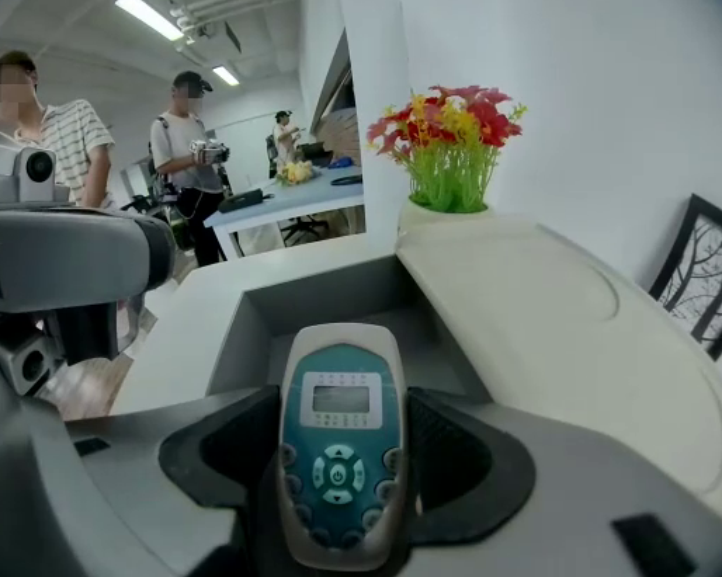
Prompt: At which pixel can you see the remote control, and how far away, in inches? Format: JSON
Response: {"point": [340, 406], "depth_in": 3.1}

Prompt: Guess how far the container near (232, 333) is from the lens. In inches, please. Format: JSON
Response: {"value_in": 4.7}

